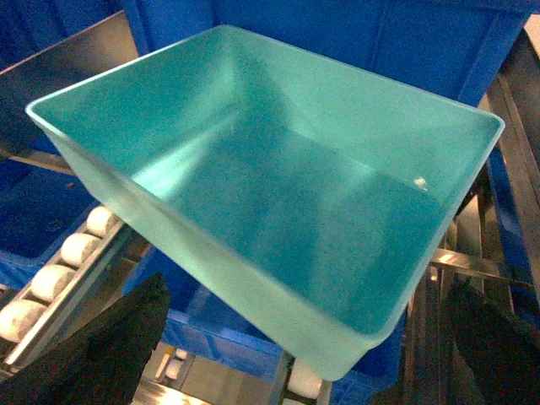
**Question:** With respect to the gripper, is the blue bin at (443, 46) located on the left or on the right?
**Answer:** right

**Question:** Tell me whether the hand should shift up or down, as the wrist camera sees it, to point at the blue bin at (443, 46).
**Answer:** up

**Question:** How far forward, along the gripper's axis, is the blue bin at (443, 46) from the tips of the jaws? Give it in mm. A rough figure will do.
**Answer:** 323 millimeters

